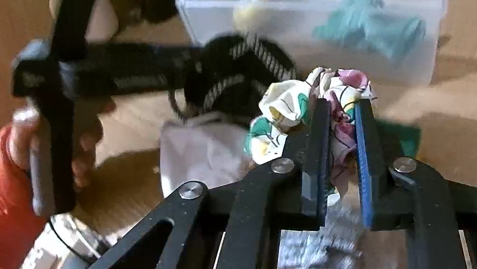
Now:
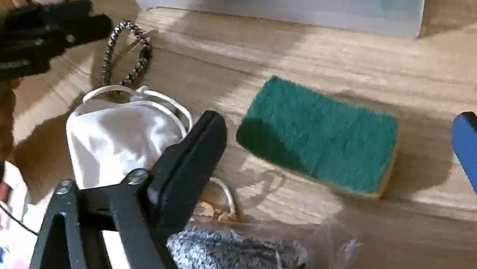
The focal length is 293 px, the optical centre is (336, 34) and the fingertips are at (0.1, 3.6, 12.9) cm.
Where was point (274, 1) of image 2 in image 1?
[312, 59]
